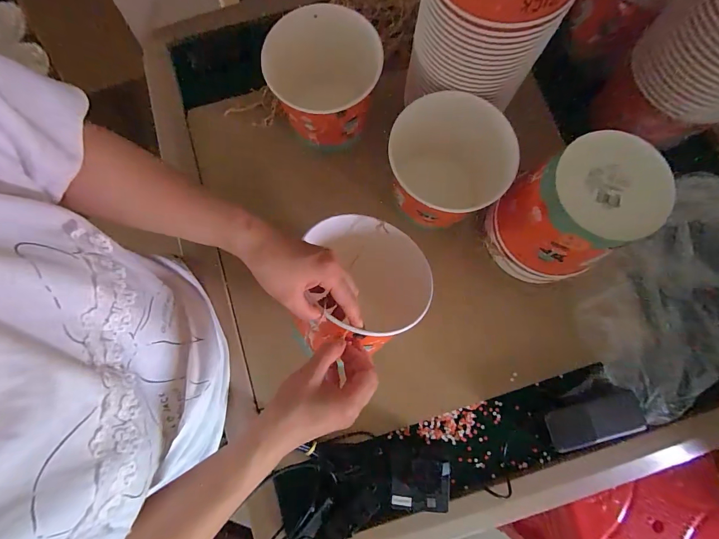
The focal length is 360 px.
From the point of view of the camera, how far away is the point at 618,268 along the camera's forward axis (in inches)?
20.23

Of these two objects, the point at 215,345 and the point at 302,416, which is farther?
the point at 215,345

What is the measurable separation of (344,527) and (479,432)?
0.753 feet

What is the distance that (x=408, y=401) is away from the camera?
0.53 m

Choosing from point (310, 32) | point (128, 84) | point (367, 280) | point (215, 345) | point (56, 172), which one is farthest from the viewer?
point (128, 84)

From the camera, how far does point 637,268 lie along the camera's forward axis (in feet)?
1.68

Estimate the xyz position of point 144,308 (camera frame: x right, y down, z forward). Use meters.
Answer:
(-0.181, 0.033, 0.300)

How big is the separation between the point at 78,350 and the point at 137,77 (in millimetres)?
666

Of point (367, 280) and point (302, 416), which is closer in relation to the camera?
point (302, 416)

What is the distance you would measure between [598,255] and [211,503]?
47.2 cm

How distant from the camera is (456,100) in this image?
45.5cm

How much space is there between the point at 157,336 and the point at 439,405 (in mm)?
390

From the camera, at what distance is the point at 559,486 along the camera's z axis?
1.654 feet

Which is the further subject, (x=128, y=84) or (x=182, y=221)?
(x=128, y=84)

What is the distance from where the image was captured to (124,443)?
0.25 metres

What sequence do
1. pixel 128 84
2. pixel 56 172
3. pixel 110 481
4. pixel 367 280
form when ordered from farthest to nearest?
pixel 128 84
pixel 367 280
pixel 56 172
pixel 110 481

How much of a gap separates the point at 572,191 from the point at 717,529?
71.8 centimetres

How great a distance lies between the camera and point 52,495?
20.2 cm

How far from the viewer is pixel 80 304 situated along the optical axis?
243mm

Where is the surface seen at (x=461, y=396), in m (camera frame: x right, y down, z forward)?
(0.150, 0.187, 0.526)

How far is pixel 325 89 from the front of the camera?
24.30 inches

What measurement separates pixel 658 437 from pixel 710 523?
12.04 inches

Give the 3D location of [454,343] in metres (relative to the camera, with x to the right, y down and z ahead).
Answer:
(0.146, 0.114, 0.549)
